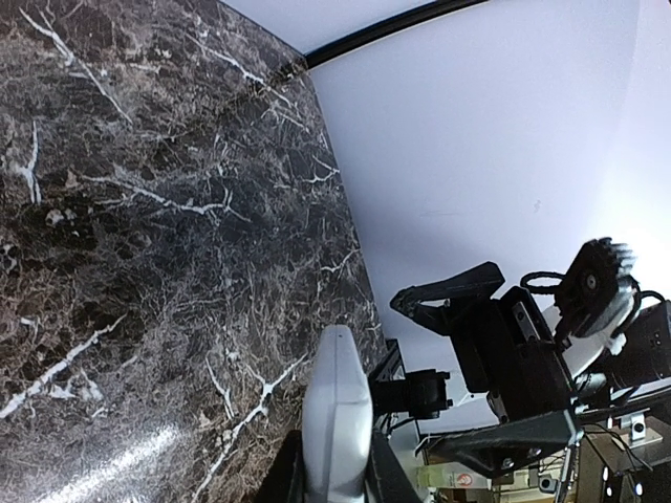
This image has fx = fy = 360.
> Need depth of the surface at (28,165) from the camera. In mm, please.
Close to 203 millimetres.
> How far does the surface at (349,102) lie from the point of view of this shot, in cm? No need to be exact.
82 centimetres, roughly.
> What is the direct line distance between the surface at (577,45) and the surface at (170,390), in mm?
About 952 millimetres.
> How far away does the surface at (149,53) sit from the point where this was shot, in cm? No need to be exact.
The surface at (149,53) sits about 34 centimetres away.
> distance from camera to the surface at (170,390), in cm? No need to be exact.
The depth is 28 centimetres.
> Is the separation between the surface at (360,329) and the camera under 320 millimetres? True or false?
false
